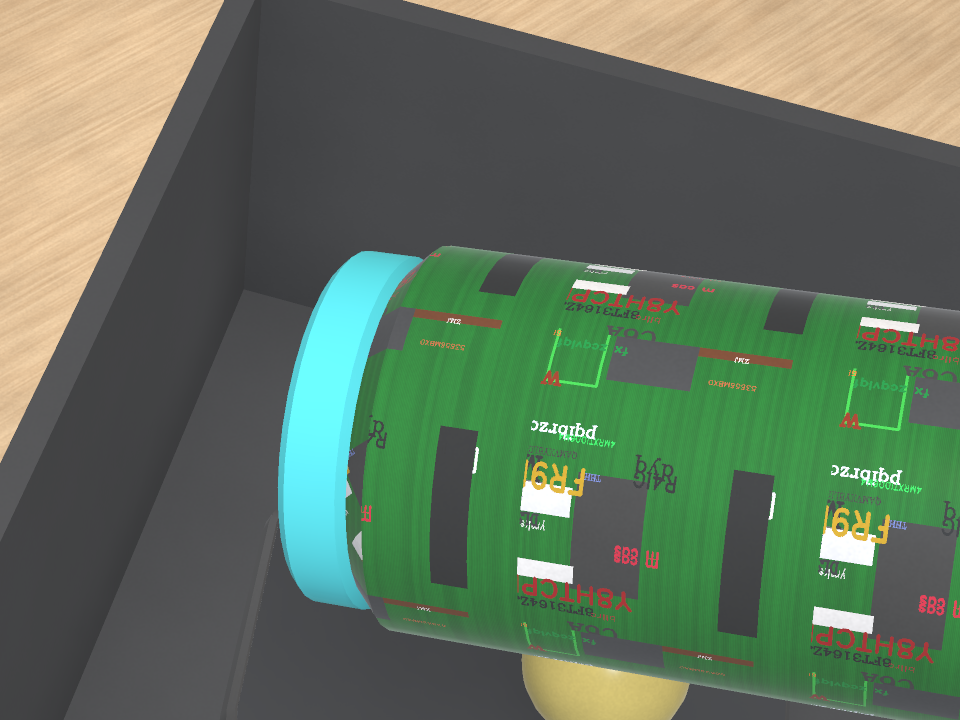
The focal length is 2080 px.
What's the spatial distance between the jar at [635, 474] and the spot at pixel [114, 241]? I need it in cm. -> 12.9 centimeters
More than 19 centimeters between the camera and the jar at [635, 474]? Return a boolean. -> True
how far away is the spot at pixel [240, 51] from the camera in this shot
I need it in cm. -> 50.3 centimeters
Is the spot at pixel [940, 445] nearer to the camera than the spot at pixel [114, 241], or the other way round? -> The spot at pixel [940, 445]
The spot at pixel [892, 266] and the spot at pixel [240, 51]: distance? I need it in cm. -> 17.3 centimeters
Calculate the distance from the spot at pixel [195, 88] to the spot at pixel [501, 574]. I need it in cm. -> 14.4 centimeters
